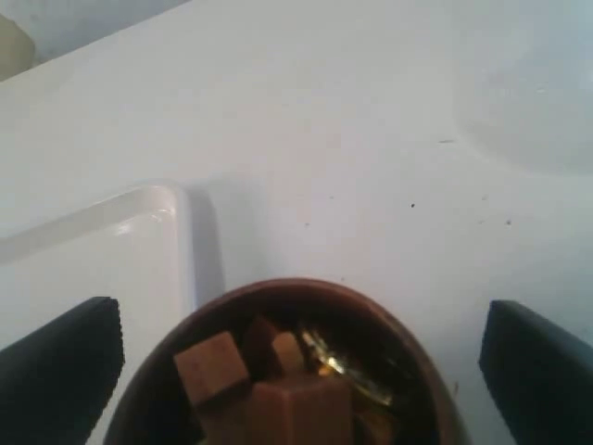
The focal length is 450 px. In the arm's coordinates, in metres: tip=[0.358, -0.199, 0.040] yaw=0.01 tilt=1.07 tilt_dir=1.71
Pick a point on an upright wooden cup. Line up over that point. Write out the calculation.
Upright wooden cup: at (296, 300)
Where the gripper would land: (301, 323)
Gap right in the picture: about 0.003 m
Gap up in the picture: about -0.003 m
Picture right, in the arm's axes = (cos(yaw), sin(yaw)) = (cos(0.01), sin(0.01)) = (1.000, 0.010)
Picture up, in the arm's axes = (-sin(yaw), cos(yaw)) = (-0.010, 1.000)
Move = gap right * picture right + gap up * picture up = 0.003 * (1.000, 0.010) + (-0.003) * (-0.010, 1.000) = (0.003, -0.003) m
Target = tip + move = (0.358, -0.199) + (0.003, -0.003) = (0.361, -0.202) m
Length of the move = sqrt(0.003^2 + (-0.003)^2) = 0.004 m
Lined up already (within 0.02 m)? 0.004 < 0.02, so yes
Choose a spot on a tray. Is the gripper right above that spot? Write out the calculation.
Tray: at (173, 199)
Where the gripper would land: (301, 323)
Gap right in the picture: about -0.082 m
Gap up in the picture: about 0.107 m
Picture right, in the arm's axes = (cos(yaw), sin(yaw)) = (cos(0.01), sin(0.01)) = (1.000, 0.010)
Picture up, in the arm's axes = (-sin(yaw), cos(yaw)) = (-0.010, 1.000)
Move = gap right * picture right + gap up * picture up = -0.082 * (1.000, 0.010) + 0.107 * (-0.010, 1.000) = (-0.083, 0.106) m
Target = tip + move = (0.358, -0.199) + (-0.083, 0.106) = (0.275, -0.093) m
Length of the move = sqrt((-0.083)^2 + 0.106^2) = 0.135 m
Lined up (within 0.02 m)? 0.135 >= 0.02, so no
